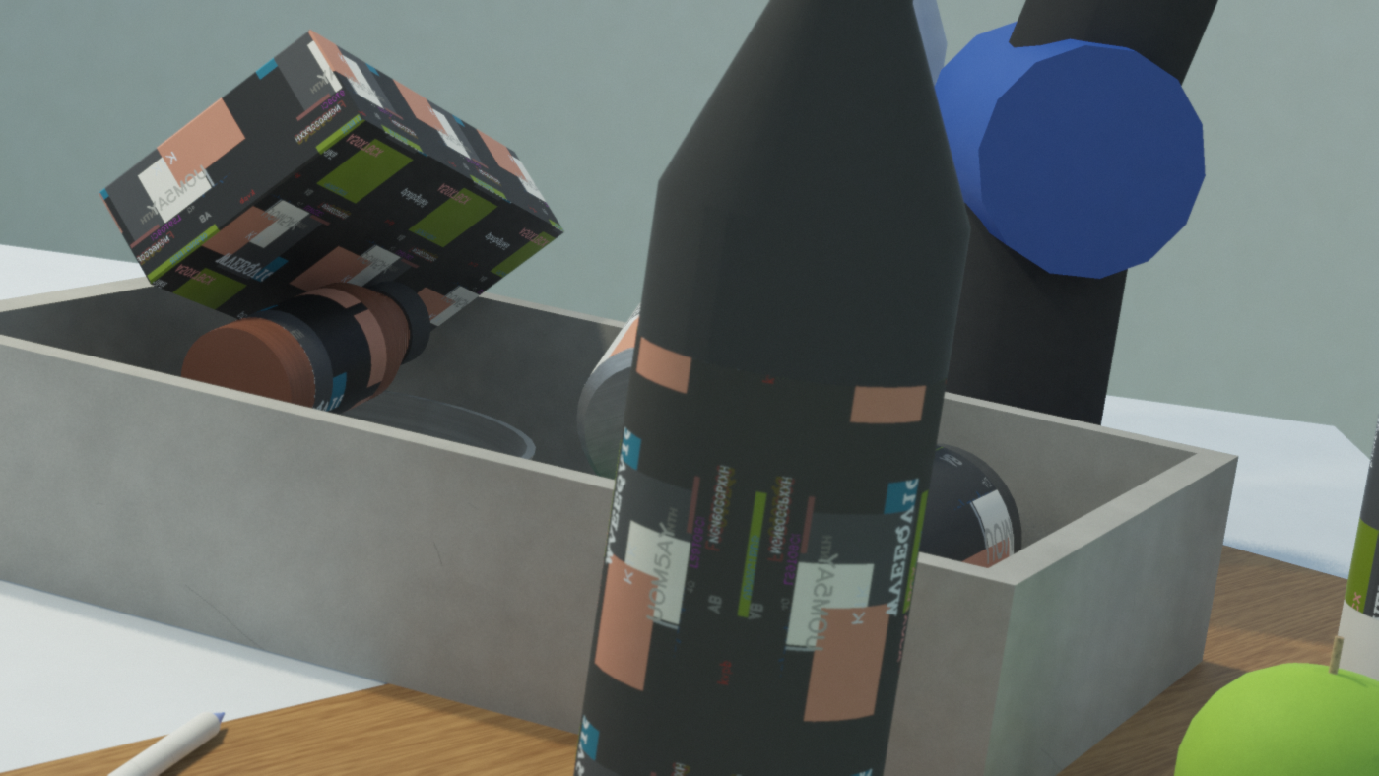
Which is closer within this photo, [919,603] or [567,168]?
[919,603]

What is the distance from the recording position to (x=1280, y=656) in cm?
119.5

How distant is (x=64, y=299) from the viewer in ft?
3.708

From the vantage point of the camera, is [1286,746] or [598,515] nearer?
[1286,746]

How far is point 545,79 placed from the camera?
4.397 metres

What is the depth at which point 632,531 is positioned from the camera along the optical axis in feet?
2.594

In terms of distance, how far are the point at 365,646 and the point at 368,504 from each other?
0.044 meters

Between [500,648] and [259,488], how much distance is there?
0.092 metres

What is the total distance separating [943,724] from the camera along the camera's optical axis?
93.5 cm

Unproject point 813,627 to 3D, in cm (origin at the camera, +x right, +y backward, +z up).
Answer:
(2.9, -77.9, -5.6)

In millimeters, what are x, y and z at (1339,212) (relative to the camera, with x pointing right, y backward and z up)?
(710, -3622, 192)

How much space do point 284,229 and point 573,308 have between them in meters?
3.282

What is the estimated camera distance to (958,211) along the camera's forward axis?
783mm

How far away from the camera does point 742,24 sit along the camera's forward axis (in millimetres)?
4168

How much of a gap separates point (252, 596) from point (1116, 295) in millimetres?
408

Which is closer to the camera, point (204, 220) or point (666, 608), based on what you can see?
point (666, 608)

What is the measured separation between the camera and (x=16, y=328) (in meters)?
1.105
